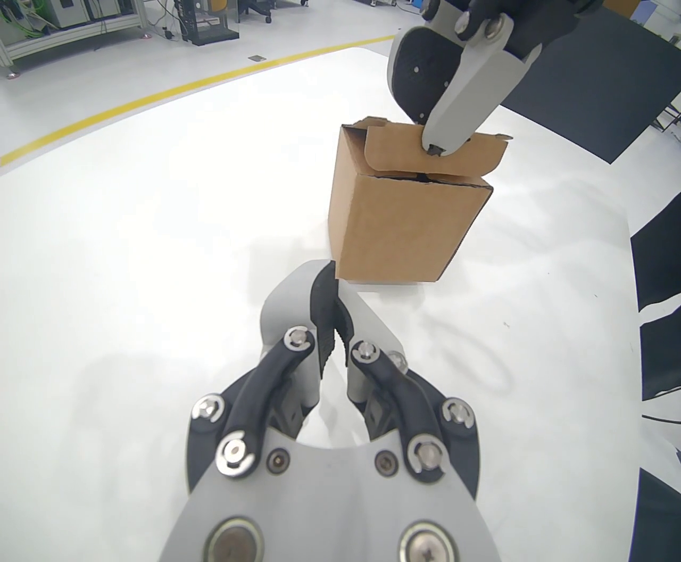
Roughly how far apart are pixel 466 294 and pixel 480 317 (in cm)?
2.3

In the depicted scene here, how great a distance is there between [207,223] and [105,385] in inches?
5.58

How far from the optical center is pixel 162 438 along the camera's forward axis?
5.35 inches

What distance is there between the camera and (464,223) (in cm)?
16.5

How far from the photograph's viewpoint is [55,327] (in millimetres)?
158

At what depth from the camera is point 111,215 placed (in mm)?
213

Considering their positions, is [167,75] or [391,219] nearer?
[391,219]

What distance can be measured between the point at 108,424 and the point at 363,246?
0.186 meters

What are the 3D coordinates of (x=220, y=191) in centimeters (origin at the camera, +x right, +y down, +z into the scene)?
(-11.0, -9.2, 24.7)

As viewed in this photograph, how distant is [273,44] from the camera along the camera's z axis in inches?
90.99

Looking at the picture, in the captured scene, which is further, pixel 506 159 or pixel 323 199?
pixel 506 159

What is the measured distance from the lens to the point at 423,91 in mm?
127

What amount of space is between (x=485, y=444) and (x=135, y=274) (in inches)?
10.71

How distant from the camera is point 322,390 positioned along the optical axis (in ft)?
0.535

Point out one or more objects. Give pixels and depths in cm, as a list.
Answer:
- small brown carton [405,224]: 16.3 cm

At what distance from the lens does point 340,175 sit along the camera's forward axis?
0.591 feet

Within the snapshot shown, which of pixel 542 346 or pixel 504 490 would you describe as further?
pixel 542 346

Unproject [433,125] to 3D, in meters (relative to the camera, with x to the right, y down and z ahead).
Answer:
(0.050, -0.078, 0.122)
